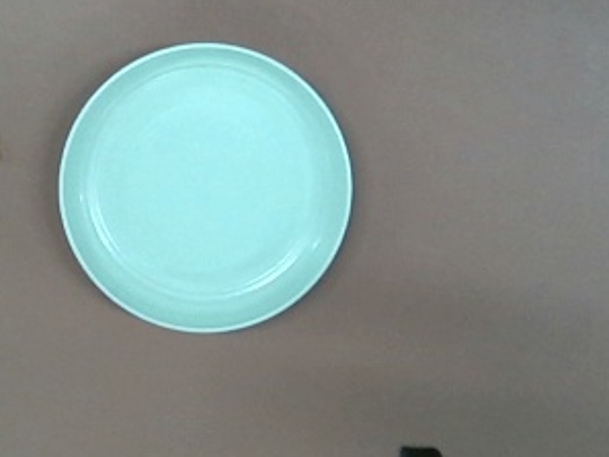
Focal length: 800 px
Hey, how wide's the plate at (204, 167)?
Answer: approximately 19.9 cm
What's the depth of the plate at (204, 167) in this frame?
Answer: approximately 55.8 cm
